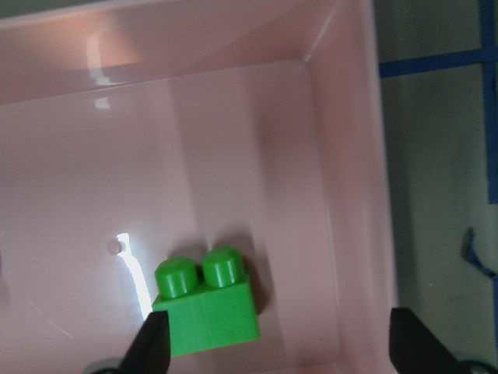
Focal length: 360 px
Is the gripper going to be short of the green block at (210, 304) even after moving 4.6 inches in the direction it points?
no

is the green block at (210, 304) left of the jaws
yes

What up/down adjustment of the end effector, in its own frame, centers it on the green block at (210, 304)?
down 1.0 inches

